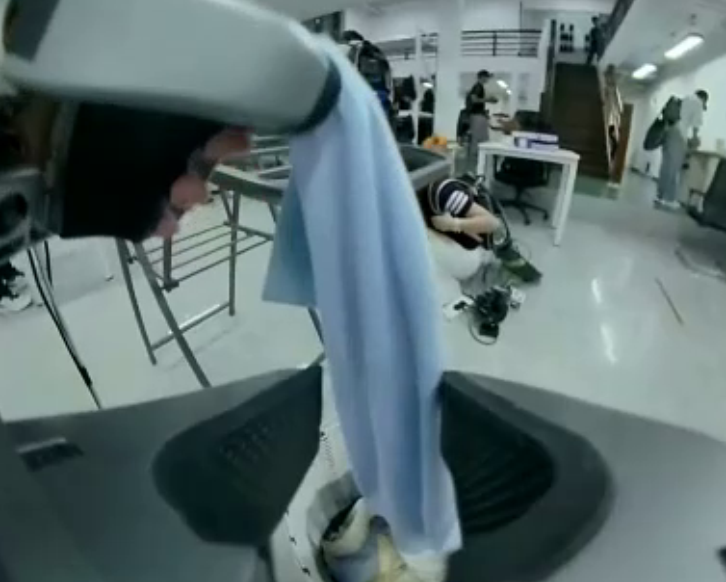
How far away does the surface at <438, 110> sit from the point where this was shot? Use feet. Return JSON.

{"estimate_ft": 9.7}

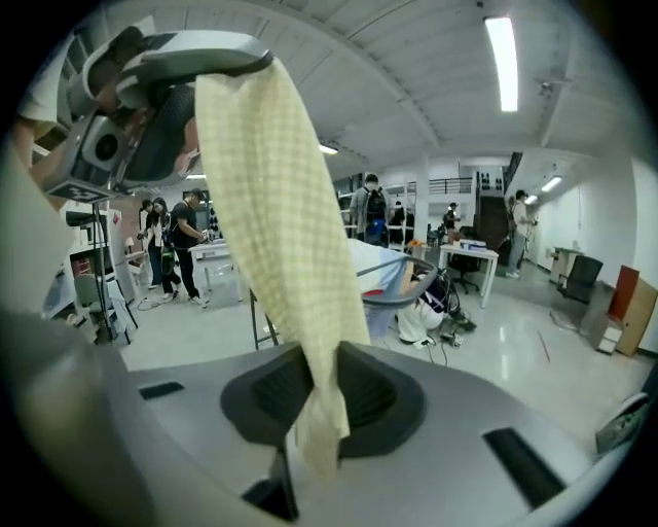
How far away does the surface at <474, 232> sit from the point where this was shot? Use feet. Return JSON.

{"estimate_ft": 7.3}

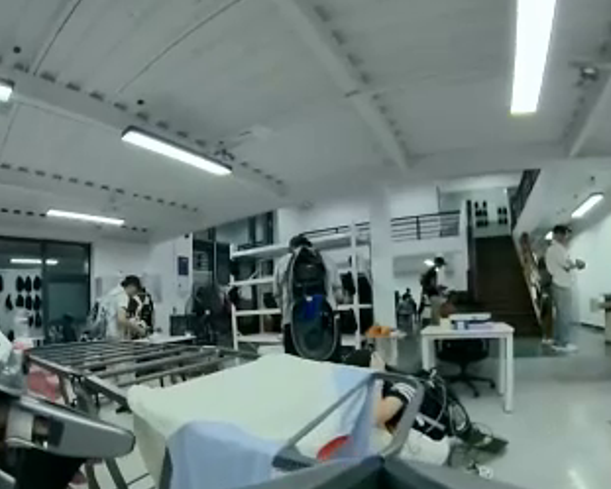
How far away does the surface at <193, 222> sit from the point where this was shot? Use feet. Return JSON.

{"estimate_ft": 18.7}

